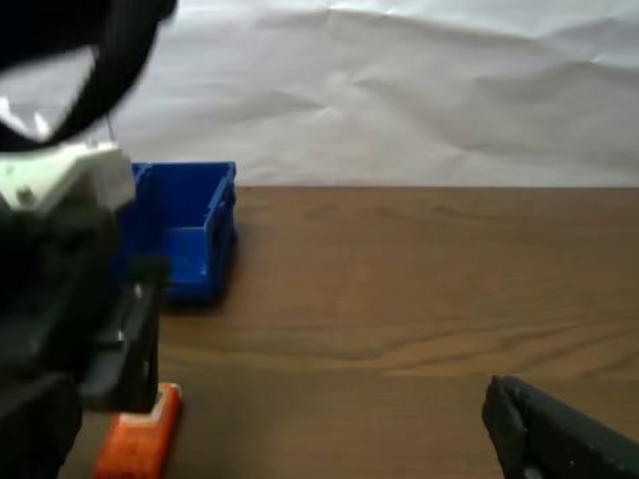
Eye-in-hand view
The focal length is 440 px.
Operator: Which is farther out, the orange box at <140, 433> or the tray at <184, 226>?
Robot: My answer is the tray.
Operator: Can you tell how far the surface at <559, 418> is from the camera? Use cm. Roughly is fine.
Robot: 8cm.
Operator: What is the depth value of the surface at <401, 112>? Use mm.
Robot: That's 550mm.
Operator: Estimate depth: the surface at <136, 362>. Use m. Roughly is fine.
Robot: I'd estimate 0.14m.
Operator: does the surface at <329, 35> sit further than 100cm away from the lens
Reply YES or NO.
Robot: NO
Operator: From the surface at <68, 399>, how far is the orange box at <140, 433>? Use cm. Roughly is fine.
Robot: Close to 19cm.
